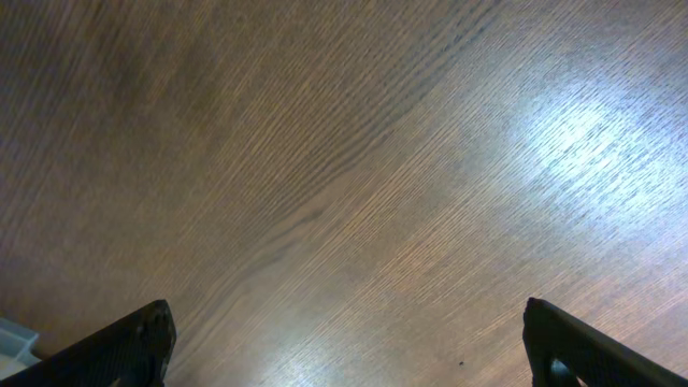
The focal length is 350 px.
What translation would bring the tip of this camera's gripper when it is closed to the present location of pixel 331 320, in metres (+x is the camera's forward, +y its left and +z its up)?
(0.209, 0.008, -0.078)

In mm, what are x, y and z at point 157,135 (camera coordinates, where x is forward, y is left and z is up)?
(239, 127, 39)

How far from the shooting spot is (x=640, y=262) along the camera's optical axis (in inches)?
10.82

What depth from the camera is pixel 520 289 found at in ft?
0.94

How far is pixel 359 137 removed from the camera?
9.34 inches

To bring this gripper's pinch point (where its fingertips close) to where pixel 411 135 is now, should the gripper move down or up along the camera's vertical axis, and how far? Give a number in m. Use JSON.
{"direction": "up", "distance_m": 0.073}

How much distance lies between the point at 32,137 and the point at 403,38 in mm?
262

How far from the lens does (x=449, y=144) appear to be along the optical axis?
0.24 metres

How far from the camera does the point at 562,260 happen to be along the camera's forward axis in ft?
0.90

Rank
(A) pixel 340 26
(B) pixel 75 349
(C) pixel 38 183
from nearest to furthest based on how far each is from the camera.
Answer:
(B) pixel 75 349, (A) pixel 340 26, (C) pixel 38 183

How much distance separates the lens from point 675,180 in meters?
0.25

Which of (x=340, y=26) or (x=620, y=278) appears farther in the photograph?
(x=620, y=278)

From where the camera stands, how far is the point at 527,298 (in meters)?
0.29

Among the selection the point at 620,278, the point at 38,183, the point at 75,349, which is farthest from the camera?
the point at 620,278

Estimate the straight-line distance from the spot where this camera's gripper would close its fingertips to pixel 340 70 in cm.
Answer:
16.8

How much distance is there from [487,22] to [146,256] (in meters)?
0.30

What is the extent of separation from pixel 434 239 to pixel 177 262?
0.677 feet

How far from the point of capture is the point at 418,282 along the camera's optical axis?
0.29 m

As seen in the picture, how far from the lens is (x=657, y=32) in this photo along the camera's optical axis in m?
0.21

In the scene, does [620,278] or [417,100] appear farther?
[620,278]

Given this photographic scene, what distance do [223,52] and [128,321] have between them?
0.596ft

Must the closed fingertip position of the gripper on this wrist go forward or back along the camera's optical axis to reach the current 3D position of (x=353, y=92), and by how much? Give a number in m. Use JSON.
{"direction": "forward", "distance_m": 0.131}

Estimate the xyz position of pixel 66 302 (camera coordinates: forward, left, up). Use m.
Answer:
(0.301, 0.240, -0.096)

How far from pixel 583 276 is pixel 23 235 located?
451 millimetres

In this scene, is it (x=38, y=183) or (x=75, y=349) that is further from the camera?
(x=38, y=183)

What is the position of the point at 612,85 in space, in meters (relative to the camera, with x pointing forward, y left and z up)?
(0.221, -0.173, 0.068)

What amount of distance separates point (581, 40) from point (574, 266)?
6.72 inches
